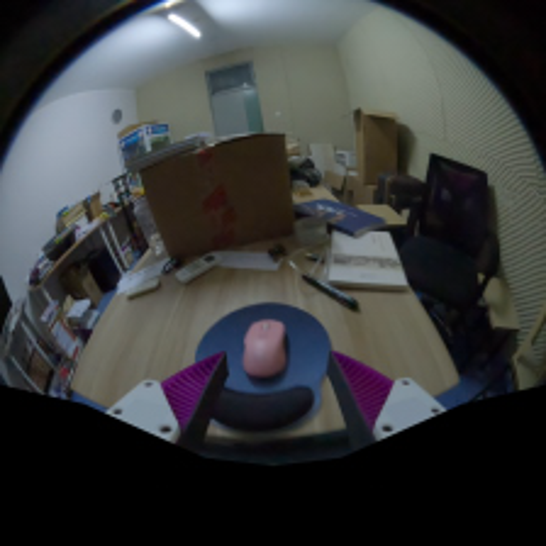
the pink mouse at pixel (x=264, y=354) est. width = 0.06 m.
